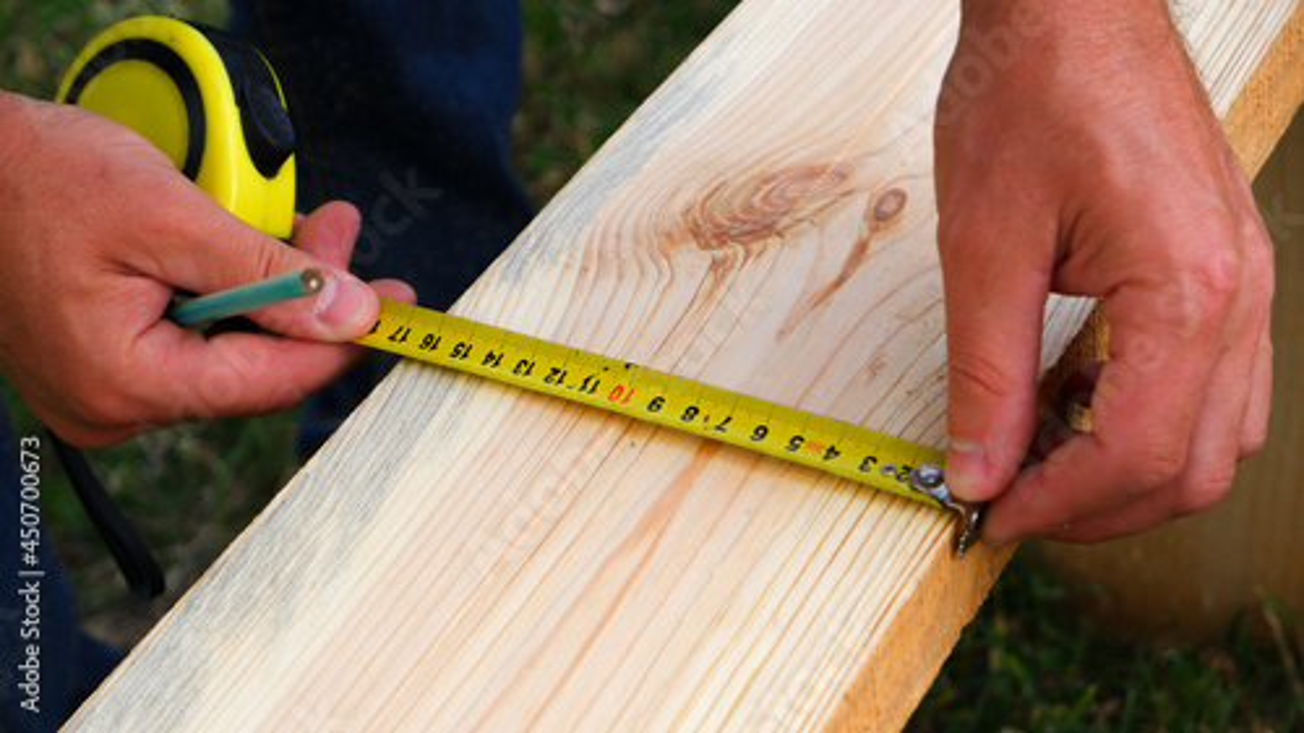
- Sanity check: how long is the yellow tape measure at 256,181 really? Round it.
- approximately 12in
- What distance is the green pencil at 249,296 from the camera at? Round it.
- approximately 23in
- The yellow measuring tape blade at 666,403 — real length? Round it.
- approximately 7in
